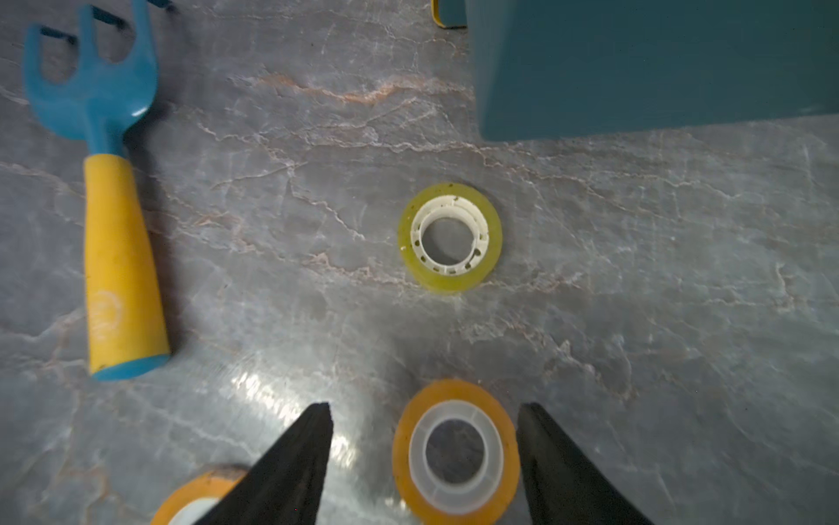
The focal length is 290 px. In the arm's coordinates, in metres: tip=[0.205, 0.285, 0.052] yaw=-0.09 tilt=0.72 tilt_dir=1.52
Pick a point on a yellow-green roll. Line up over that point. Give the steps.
Yellow-green roll: at (448, 239)
Going straight down, the gripper lands at: (425, 401)
Gap right in the picture ≈ 0.012 m
Gap up in the picture ≈ 0.070 m
Picture right, in the arm's axes = (cos(yaw), sin(yaw)) = (cos(-0.09), sin(-0.09)) = (0.996, -0.090)
Picture up, in the arm's axes = (-sin(yaw), cos(yaw)) = (0.090, 0.996)
Move = gap right × picture right + gap up × picture up = 0.012 × (0.996, -0.090) + 0.070 × (0.090, 0.996) = (0.018, 0.069) m
New position = tip + move = (0.205, 0.285) + (0.018, 0.069) = (0.223, 0.354) m
Distance to move = √(0.018² + 0.069²) = 0.071 m
Lined up to begin with (within 0.02 m)? 0.071 ≥ 0.02, so no
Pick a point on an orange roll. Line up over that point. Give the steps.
Orange roll: at (455, 449)
Going straight down, the gripper lands at: (425, 401)
Gap right in the picture ≈ 0.014 m
Gap up in the picture ≈ -0.019 m
Picture right, in the arm's axes = (cos(yaw), sin(yaw)) = (cos(-0.09), sin(-0.09)) = (0.996, -0.090)
Picture up, in the arm's axes = (-sin(yaw), cos(yaw)) = (0.090, 0.996)
Move = gap right × picture right + gap up × picture up = 0.014 × (0.996, -0.090) + (-0.019) × (0.090, 0.996) = (0.012, -0.020) m
New position = tip + move = (0.205, 0.285) + (0.012, -0.020) = (0.217, 0.265) m
Distance to move = √(0.012² + (-0.020)²) = 0.023 m
Lined up to begin with (within 0.02 m)? 0.023 ≥ 0.02, so no
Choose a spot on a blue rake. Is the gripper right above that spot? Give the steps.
Blue rake: at (121, 254)
Going straight down, the gripper lands at: (425, 401)
Gap right in the picture ≈ -0.141 m
Gap up in the picture ≈ 0.059 m
Picture right, in the arm's axes = (cos(yaw), sin(yaw)) = (cos(-0.09), sin(-0.09)) = (0.996, -0.090)
Picture up, in the arm's axes = (-sin(yaw), cos(yaw)) = (0.090, 0.996)
Move = gap right × picture right + gap up × picture up = -0.141 × (0.996, -0.090) + 0.059 × (0.090, 0.996) = (-0.135, 0.071) m
New position = tip + move = (0.205, 0.285) + (-0.135, 0.071) = (0.070, 0.356) m
Distance to move = √((-0.135)² + 0.071²) = 0.153 m
Lined up (within 0.02 m)? 0.153 ≥ 0.02, so no
